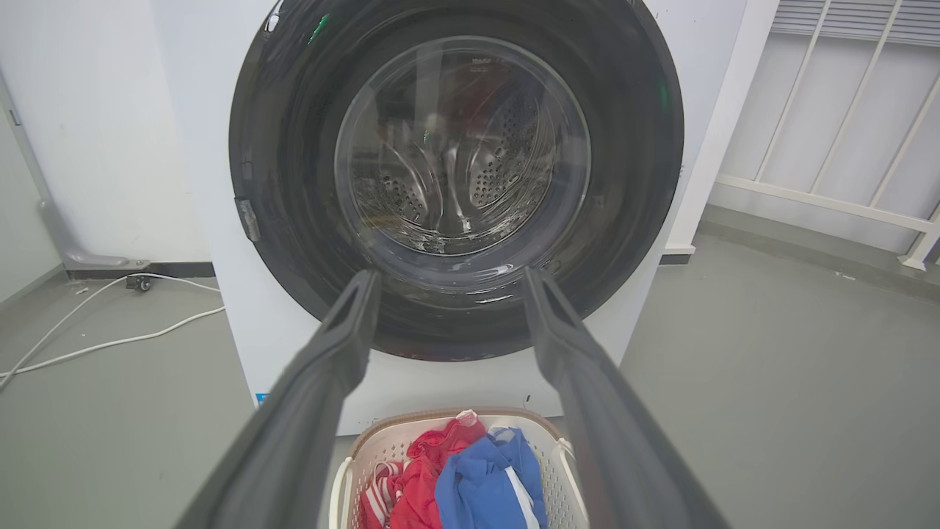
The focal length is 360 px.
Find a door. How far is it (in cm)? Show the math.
Location: (294, 184)
Endpoints: (232, 181), (675, 181)
Size in pixels = 675 − 232 = 443 px
True size ≈ 47.8 cm
Depth = focal length × true size / size in pixels = 360 × 47.8 / 443 = 38.8 cm
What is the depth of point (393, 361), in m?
0.544
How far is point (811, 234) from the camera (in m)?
1.515
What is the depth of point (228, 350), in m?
0.812
